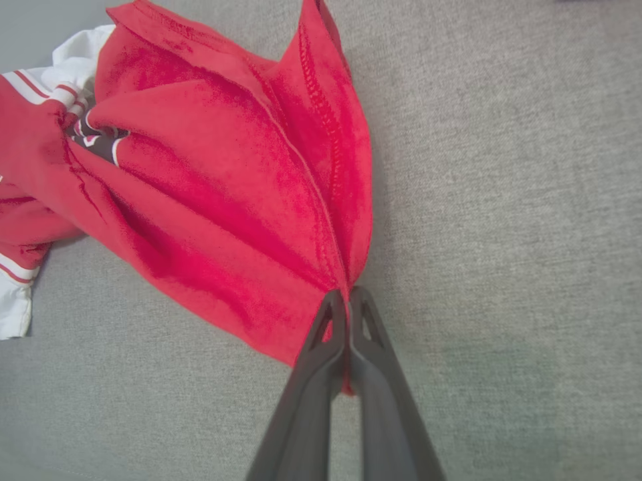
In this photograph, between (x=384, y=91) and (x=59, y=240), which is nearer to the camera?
(x=384, y=91)

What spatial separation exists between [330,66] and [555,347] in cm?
12.9

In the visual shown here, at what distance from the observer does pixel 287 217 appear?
143 millimetres

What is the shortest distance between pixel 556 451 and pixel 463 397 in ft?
0.106

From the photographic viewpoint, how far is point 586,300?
0.097 m

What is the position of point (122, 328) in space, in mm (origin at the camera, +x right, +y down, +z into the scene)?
(-119, 53, 199)

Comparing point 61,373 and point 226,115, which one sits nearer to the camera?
point 226,115

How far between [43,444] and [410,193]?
298 mm

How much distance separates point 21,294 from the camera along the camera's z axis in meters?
0.257

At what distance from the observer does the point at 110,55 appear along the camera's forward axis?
0.202 m

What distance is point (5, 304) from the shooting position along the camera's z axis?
25.6 cm

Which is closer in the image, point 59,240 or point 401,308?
point 401,308

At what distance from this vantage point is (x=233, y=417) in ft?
0.504

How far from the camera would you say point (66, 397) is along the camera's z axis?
0.217 metres

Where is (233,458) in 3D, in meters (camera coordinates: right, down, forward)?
(-0.042, 0.105, 0.151)

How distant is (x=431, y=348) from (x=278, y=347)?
2.44 inches

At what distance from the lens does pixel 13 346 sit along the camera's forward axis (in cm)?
26.4

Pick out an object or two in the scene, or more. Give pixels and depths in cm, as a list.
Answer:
- cloth [288,220]: 14.3 cm
